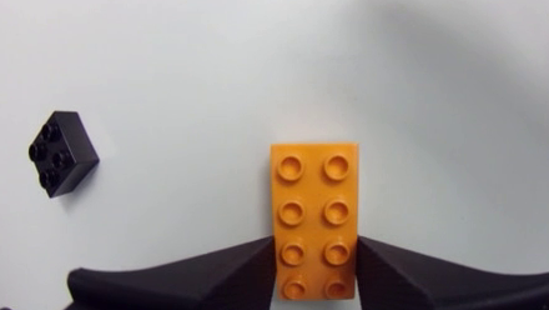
Do you know how wide the two-by-four brick near (316, 219) is, in centimeters?
3.2
Let me know the depth of the table near (301, 39). Answer in centimeters.
11.3
